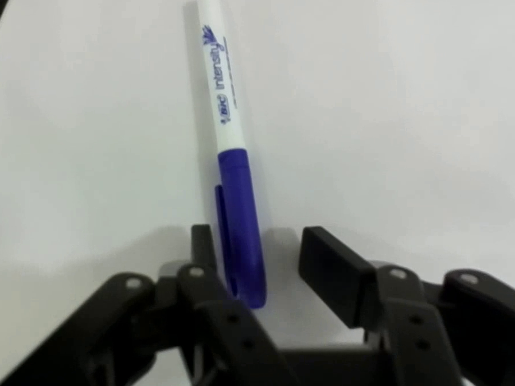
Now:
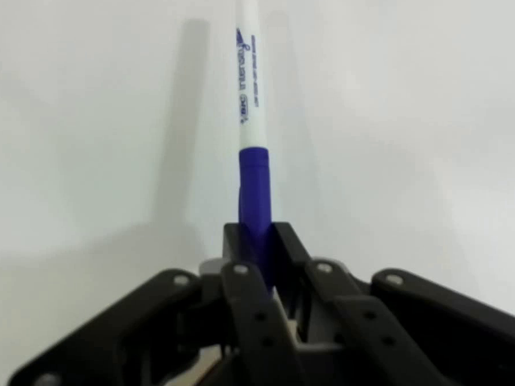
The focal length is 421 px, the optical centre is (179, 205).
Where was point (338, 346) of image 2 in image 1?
on the gripper
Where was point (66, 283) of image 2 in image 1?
hidden
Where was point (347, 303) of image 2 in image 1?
on the gripper
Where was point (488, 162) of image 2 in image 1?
out of view
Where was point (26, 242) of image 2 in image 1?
[28, 317]
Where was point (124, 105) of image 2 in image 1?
[151, 155]
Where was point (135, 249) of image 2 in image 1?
hidden
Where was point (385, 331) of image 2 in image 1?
on the gripper
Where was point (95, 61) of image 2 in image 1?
[118, 103]
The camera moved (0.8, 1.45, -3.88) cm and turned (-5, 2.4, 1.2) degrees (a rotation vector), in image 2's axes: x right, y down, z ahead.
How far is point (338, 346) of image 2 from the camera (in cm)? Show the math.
Same point in image 1: it moves with the camera, so can't triangulate
Depth by eye ≈ 9.9 cm
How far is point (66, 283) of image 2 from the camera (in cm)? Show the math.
Same point in image 1: hidden, so can't triangulate
Depth by eye ≈ 22.0 cm
